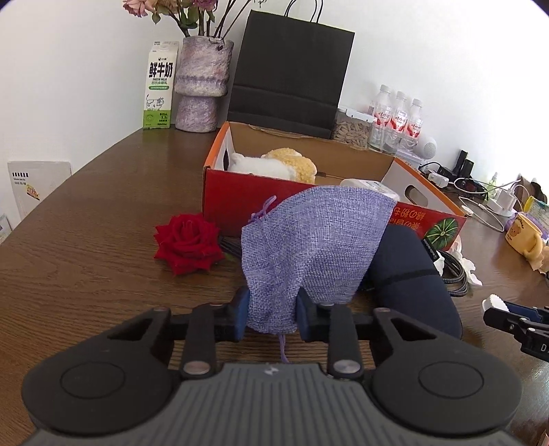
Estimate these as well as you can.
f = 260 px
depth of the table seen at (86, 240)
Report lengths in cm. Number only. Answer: 21.0
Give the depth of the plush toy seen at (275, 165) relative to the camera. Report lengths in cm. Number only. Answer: 31.4
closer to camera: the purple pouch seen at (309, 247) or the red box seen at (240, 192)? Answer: purple pouch
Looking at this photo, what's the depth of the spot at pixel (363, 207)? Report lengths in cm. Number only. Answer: 15.6
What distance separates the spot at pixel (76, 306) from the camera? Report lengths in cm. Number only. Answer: 15.0
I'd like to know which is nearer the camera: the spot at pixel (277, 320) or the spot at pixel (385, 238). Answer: spot at pixel (277, 320)
